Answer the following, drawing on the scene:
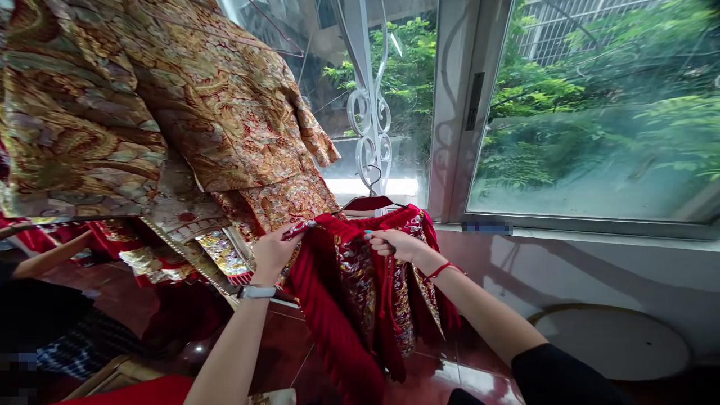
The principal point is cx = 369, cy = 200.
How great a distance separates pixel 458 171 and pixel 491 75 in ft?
1.145

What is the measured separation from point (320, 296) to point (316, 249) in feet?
0.444

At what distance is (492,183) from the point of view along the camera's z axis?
193.0 centimetres

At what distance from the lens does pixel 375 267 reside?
423 mm

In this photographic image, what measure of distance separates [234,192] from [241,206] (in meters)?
0.050

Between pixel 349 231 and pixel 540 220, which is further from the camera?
pixel 540 220

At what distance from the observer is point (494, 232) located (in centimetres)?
74.7

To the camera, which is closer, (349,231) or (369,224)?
(349,231)

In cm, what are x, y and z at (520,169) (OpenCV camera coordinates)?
(166.9, -45.8, 199.5)

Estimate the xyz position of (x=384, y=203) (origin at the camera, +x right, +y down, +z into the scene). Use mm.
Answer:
(34, 8, 421)

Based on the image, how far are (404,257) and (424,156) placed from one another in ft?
1.736

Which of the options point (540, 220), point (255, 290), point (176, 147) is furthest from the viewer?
point (540, 220)

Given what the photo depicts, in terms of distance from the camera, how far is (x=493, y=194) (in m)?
0.717

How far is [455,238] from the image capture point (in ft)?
2.577

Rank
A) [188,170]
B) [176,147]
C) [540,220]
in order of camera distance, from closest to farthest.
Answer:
[176,147]
[188,170]
[540,220]

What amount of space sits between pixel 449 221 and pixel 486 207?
0.169 m

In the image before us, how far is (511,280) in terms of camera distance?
2.909 ft

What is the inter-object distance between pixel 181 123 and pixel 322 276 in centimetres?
48.4

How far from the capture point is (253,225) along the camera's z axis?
491 millimetres

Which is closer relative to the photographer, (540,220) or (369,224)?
(369,224)

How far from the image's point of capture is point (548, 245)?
71.5cm

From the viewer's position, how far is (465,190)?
27.99 inches

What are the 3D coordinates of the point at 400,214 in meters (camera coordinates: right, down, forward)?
(0.078, 0.049, 0.461)
